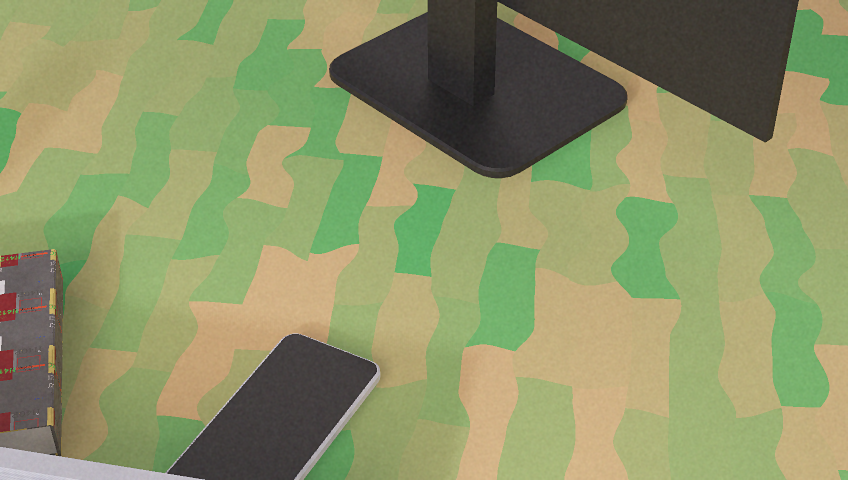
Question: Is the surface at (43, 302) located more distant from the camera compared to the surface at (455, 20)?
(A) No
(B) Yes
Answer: A

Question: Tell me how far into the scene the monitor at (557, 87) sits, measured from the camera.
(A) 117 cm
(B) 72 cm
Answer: A

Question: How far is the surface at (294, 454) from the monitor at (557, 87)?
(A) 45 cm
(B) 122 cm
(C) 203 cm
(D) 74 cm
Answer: A

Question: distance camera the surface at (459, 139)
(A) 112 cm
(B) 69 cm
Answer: A

